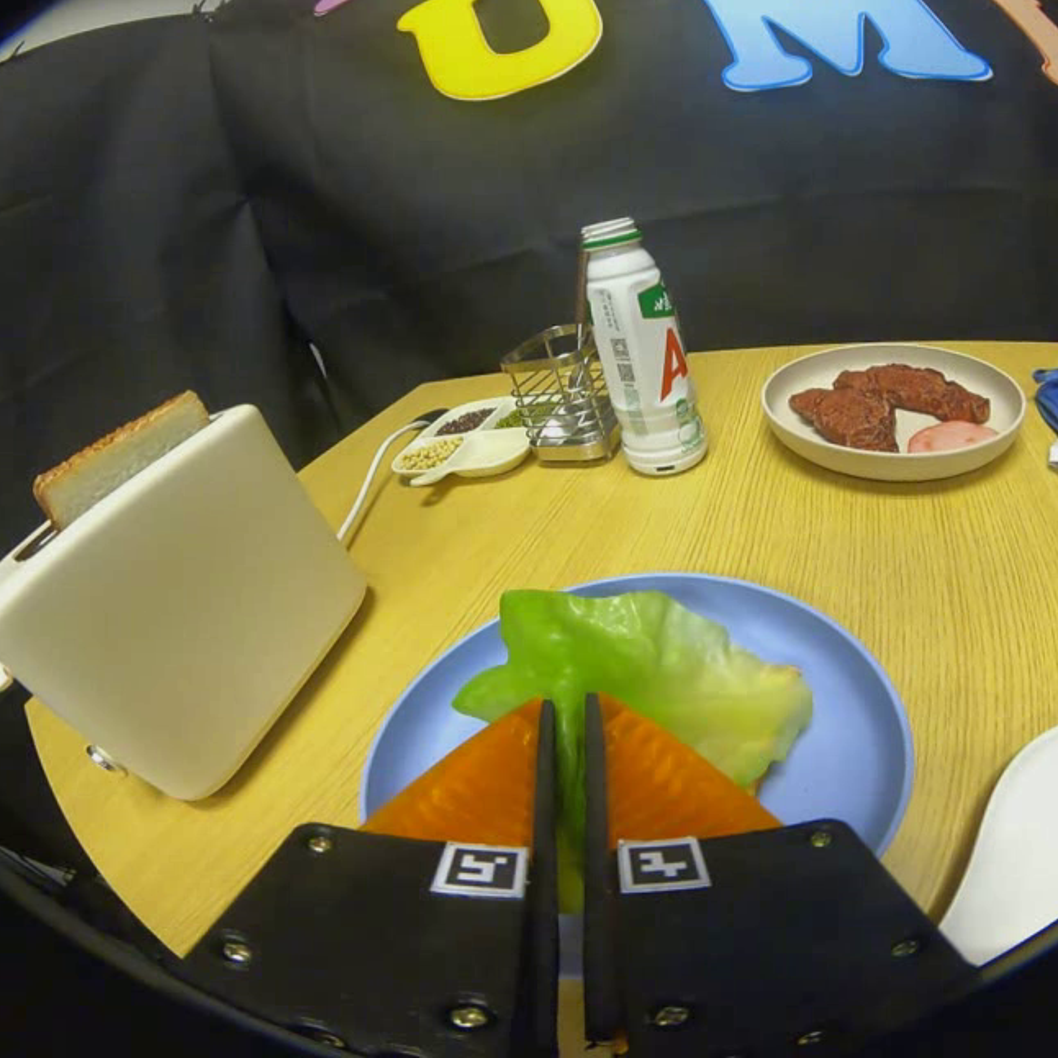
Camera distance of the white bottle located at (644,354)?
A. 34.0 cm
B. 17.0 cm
A
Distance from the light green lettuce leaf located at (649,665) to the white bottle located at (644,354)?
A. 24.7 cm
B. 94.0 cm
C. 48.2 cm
A
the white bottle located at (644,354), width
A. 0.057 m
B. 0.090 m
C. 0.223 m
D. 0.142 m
A
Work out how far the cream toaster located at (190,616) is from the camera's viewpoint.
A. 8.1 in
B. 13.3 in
A
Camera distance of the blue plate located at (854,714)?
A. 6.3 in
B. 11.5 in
A
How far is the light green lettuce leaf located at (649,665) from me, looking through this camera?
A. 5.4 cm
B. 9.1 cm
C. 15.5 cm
C
